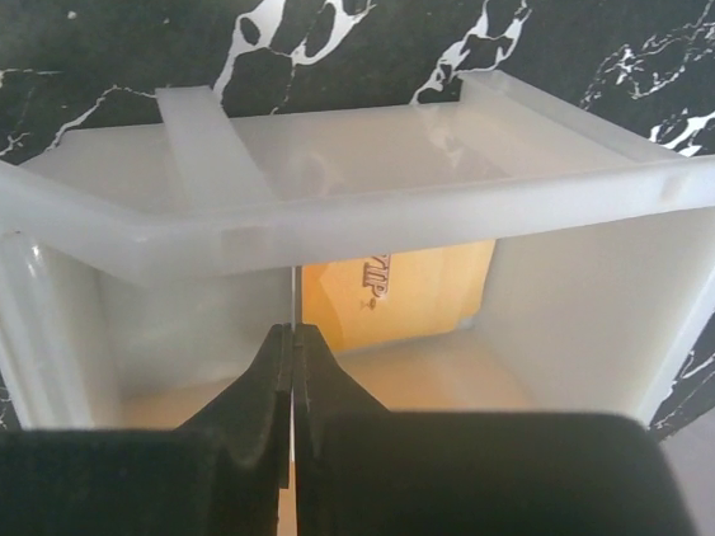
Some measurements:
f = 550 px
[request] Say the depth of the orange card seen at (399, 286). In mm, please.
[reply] 207 mm
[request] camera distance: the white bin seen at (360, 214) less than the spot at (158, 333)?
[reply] Yes
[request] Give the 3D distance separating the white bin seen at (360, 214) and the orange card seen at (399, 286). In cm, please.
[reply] 11.5 cm
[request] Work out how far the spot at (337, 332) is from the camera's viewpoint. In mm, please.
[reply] 208 mm
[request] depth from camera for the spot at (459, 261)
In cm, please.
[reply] 21.1 cm
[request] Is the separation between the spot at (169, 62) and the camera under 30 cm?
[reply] Yes
